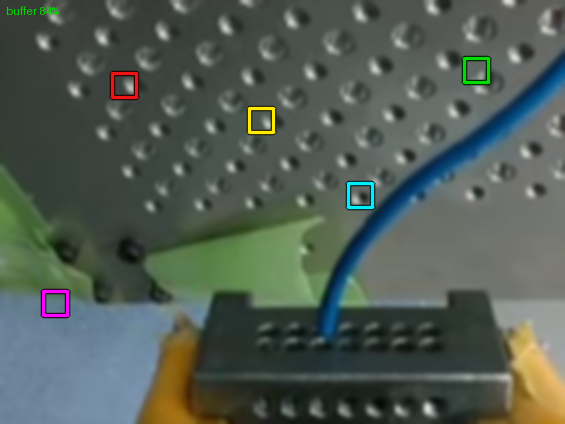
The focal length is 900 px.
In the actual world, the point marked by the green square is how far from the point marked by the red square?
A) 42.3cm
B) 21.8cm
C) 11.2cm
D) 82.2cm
C) 11.2cm
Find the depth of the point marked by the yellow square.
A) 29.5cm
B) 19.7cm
A) 29.5cm
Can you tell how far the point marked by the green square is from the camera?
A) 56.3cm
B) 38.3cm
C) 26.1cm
C) 26.1cm
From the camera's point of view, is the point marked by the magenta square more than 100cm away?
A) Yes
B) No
B) No
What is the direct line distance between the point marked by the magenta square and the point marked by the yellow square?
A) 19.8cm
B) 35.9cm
A) 19.8cm
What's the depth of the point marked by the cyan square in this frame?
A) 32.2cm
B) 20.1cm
A) 32.2cm
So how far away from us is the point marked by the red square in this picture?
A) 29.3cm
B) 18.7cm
A) 29.3cm
